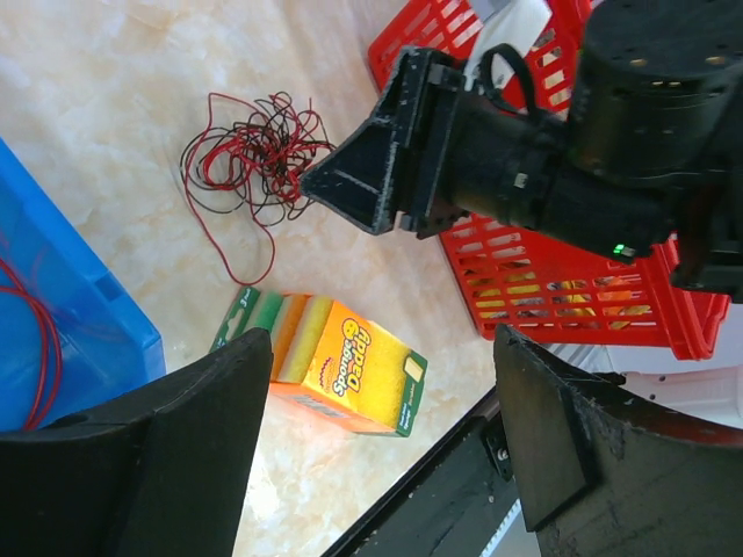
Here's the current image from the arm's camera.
Input: closest to fingertips? the blue bin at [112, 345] / the red basket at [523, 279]
Output: the blue bin
